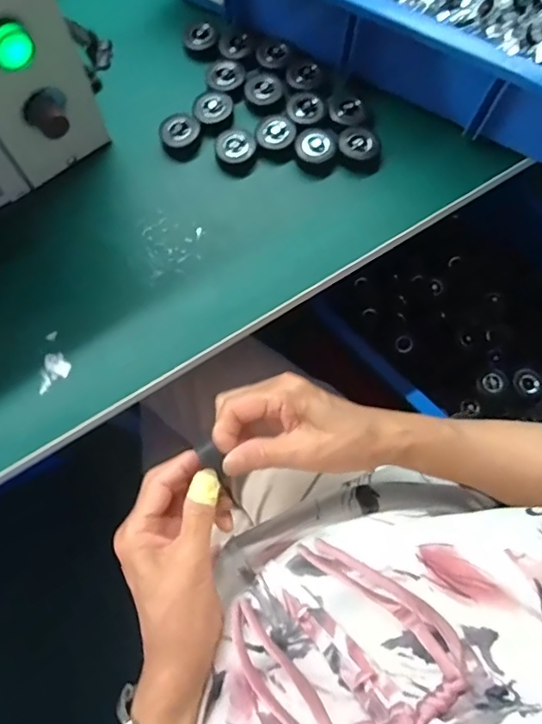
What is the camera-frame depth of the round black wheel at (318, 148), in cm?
47.9
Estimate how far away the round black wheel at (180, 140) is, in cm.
48.6
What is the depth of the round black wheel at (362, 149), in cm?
47.6
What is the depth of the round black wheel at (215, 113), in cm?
49.4
